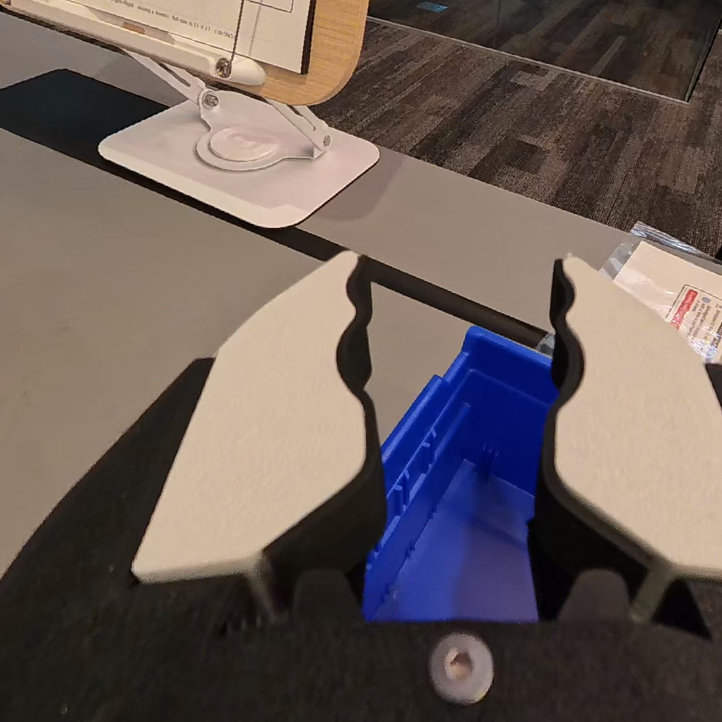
Is pixel (628,9) more in the foreground than pixel (2,257)? (Y/N)
Answer: N
Please tell me the depth of pixel (464,94) as seen from the camera. Report lengths in cm. Just the number.
Answer: 215.9
Which is farther out, pixel (537,448) or pixel (694,469)?
Answer: pixel (537,448)
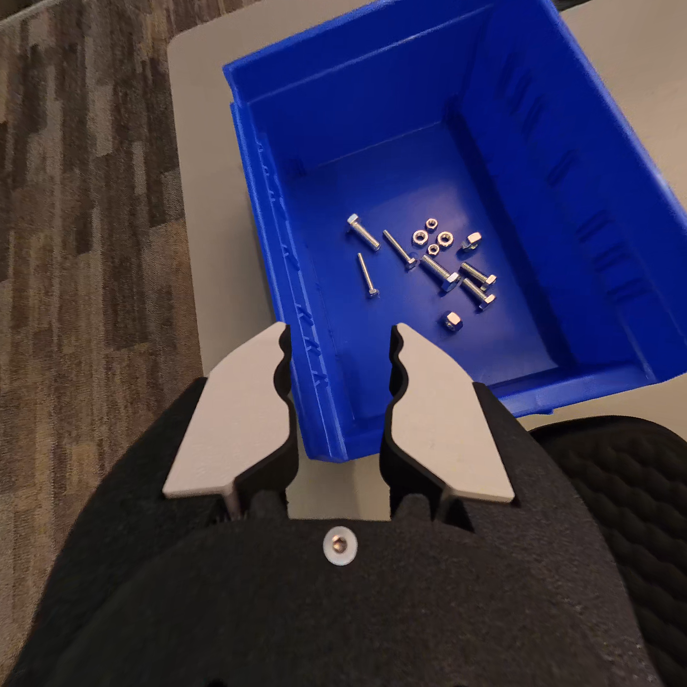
Is the blue plastic bin seen at (371,122) more in the foreground than the pale grey table seen at (208,185)? (Y/N)
Answer: Y
Please tell me the depth of the larger nut seen at (471,240) as seen from the camera. Report lengths in cm. Just the number.
Answer: 24.2
Which is farther out, pixel (60,466) or the group seen at (364,233)?
Answer: pixel (60,466)
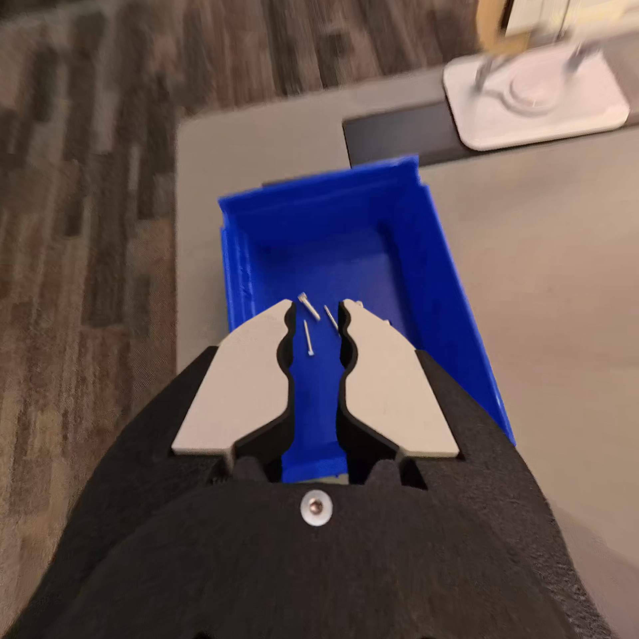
Is pixel (70,84) more in the foreground than the grey bench seen at (518,276)? (Y/N)
Answer: N
Please tell me the depth of the blue bin seen at (432,276) as seen from the camera. Report lengths in cm. Just the number.
Answer: 27.8
Which is farther out, pixel (544,549) or pixel (40,76)?
Answer: pixel (40,76)
